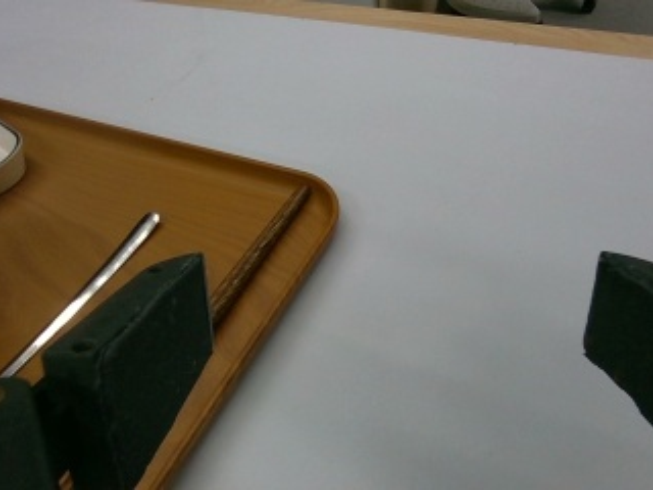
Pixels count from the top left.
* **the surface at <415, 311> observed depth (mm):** 189
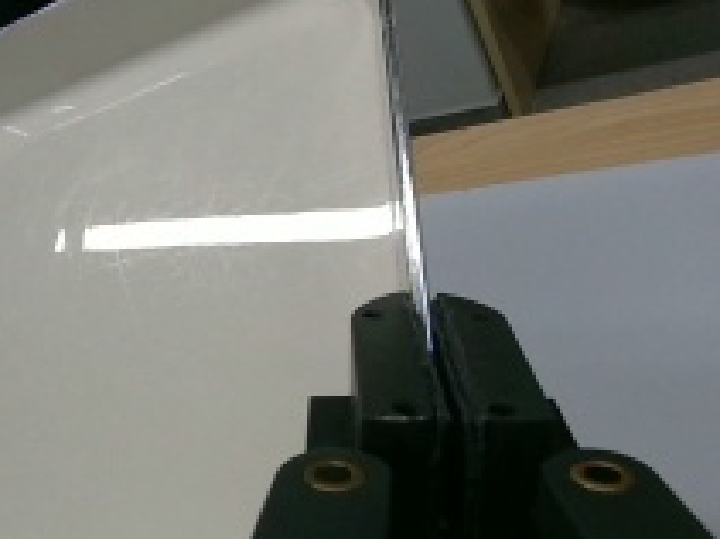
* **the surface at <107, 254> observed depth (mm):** 182
